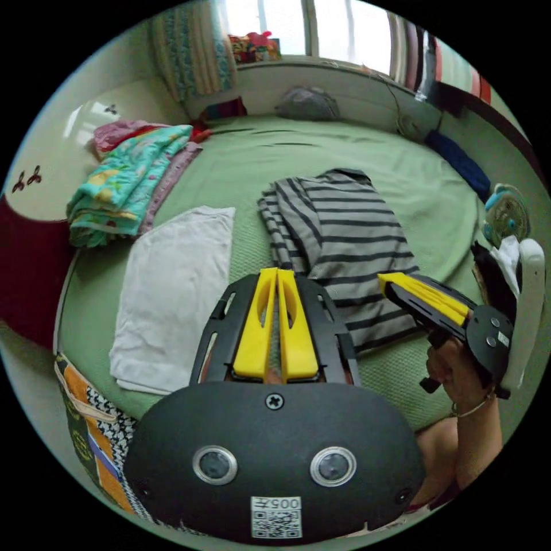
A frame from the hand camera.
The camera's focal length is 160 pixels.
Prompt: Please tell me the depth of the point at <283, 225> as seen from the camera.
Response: 29.7 cm

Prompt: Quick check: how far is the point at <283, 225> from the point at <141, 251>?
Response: 37.6 cm

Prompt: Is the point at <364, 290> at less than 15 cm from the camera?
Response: no

